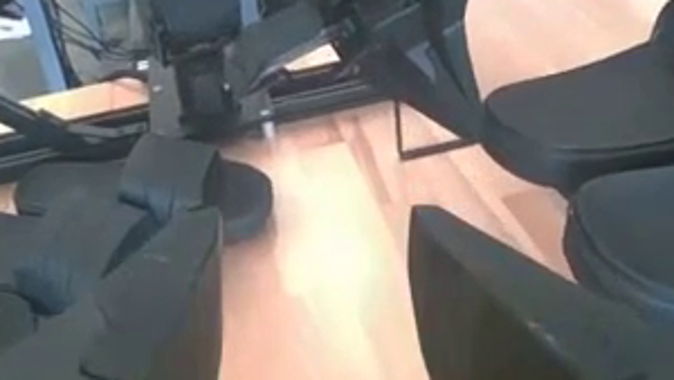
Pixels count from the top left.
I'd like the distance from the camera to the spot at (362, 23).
Close to 34.8 cm.
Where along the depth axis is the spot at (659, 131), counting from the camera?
Its depth is about 35.7 cm.
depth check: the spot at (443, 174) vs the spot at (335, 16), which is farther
The spot at (443, 174), it's more distant.
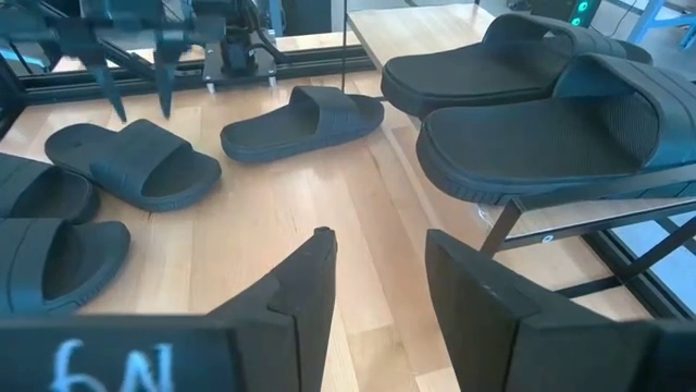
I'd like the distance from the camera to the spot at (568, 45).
Close to 29.0 cm.
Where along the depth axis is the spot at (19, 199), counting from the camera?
Its depth is about 37.5 cm.
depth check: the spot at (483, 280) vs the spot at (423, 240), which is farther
The spot at (423, 240), it's more distant.
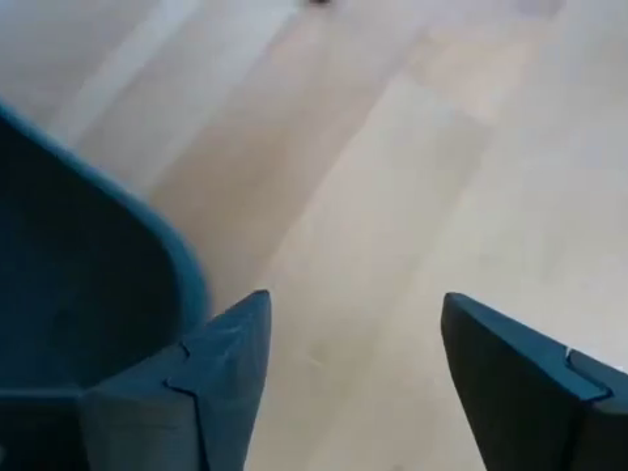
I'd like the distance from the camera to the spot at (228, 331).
Close to 7.9 cm.
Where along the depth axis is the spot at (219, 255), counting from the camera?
Its depth is about 14.8 cm.
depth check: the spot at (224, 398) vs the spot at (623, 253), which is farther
The spot at (623, 253), it's more distant.
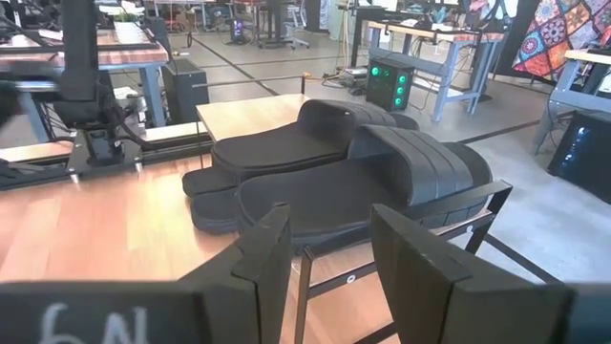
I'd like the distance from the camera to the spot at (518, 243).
Close to 183.4 cm.
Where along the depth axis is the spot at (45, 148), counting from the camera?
Its depth is about 65.3 cm.
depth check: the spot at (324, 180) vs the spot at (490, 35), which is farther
The spot at (490, 35), it's more distant.
